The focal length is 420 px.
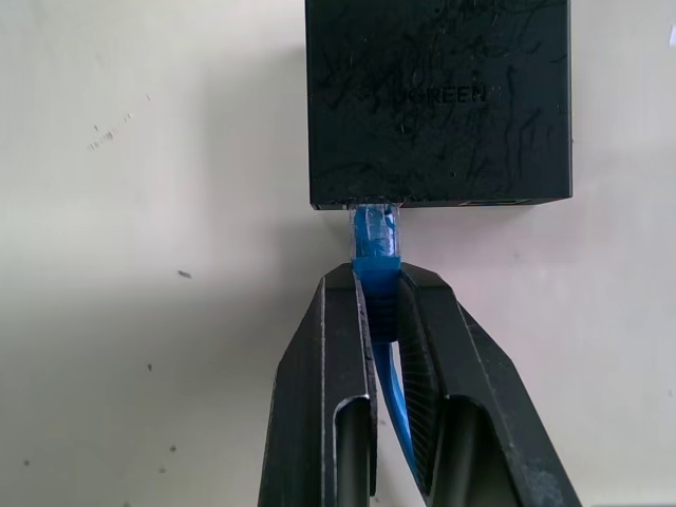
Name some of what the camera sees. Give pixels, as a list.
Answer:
- blue Ethernet cable (376, 252)

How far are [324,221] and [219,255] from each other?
29mm

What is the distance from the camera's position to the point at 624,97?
0.101 meters

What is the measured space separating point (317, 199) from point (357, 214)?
0.035ft

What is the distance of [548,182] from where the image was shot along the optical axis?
3.24 inches

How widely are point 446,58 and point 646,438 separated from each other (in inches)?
4.04

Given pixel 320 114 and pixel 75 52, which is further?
pixel 75 52

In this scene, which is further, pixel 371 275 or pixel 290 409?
pixel 371 275

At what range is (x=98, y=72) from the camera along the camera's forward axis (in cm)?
11.3

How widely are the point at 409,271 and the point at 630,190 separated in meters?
0.062

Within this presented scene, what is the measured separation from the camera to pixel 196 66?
0.110 m

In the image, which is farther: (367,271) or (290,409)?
(367,271)

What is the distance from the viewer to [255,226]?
10.8cm

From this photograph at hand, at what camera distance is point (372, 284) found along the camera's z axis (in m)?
0.090

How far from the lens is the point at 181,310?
109mm

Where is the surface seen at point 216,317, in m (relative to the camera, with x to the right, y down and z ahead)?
(-0.030, 0.017, 0.108)

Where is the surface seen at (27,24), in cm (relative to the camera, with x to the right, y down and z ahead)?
(-8.5, -6.4, 11.5)

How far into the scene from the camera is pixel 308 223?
0.105 m
